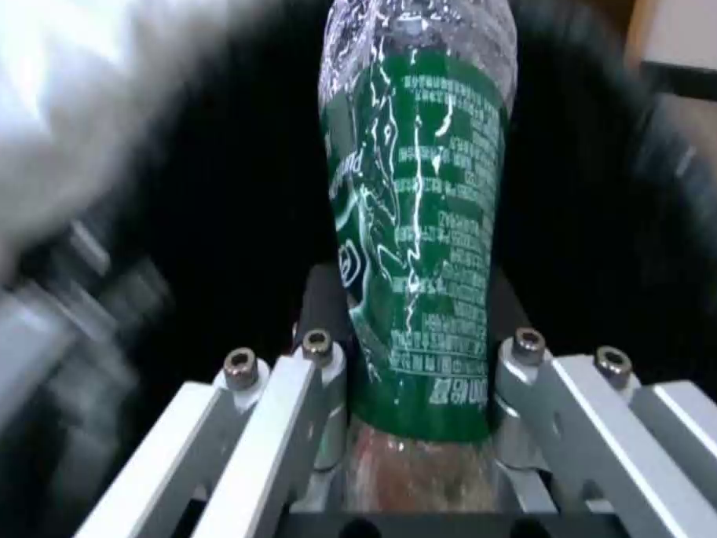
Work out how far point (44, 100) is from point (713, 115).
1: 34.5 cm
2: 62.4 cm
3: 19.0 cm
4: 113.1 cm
4
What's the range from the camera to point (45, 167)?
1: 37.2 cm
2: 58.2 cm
1
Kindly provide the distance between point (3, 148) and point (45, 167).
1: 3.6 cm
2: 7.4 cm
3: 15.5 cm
1
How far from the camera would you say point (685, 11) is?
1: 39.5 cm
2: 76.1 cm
2
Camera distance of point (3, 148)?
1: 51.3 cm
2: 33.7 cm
2
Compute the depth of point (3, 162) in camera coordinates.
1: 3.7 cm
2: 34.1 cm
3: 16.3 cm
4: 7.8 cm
2
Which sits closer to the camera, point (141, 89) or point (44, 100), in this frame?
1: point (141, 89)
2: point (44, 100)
2
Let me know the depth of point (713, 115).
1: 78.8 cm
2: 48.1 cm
1
